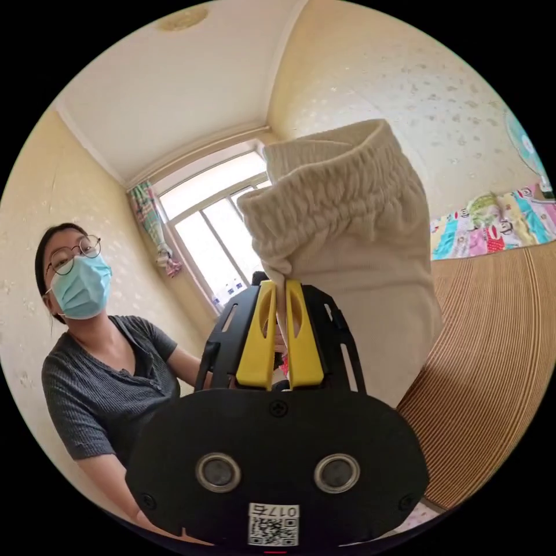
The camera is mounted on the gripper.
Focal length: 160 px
What's the z-distance of point (230,280) from the camera?

I'd say 2.06 meters.

Along the viewing direction, how far away is point (151,216)?

Estimated at 1.48 meters.

Quick one: depth of point (186,183)?

Around 1.96 meters.

What is the distance between point (230,280) and point (214,238), measured point to point?

It's about 0.61 meters.

Distance of point (151,216) relative to point (221,256)?

My estimate is 1.05 meters.

Say the depth of point (185,163).

Around 1.68 meters.

Please report the distance between the lens and point (221,256).

Maybe 2.05 meters.

